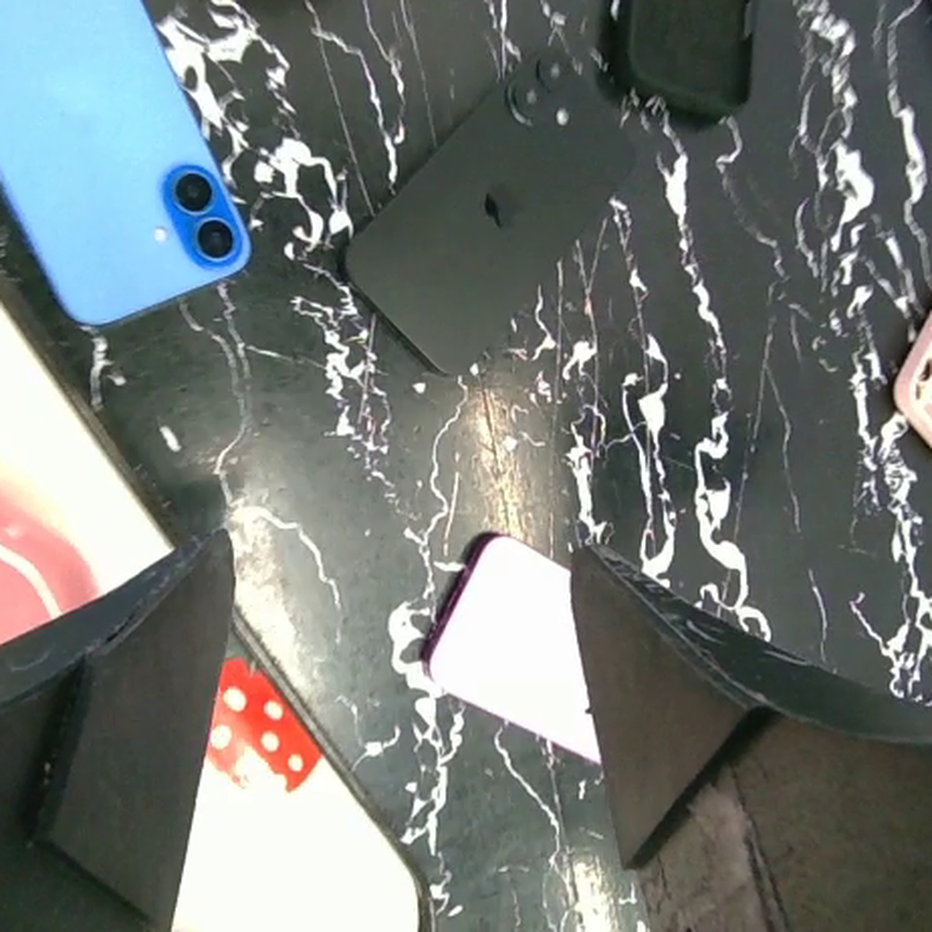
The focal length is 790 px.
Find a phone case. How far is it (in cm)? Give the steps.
Position in the image: (464, 245)
Edge pixels: (436, 153), (554, 263)
Size in the image = sqrt((554 - 436)^2 + (263 - 153)^2) = 161 px
Actual size: about 7.1 cm
Depth = focal length * actual size / size in the image = 790 * 7.1 / 161 = 34.8 cm
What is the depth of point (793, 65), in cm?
41.0
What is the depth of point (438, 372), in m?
0.331
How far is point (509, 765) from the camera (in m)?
0.349
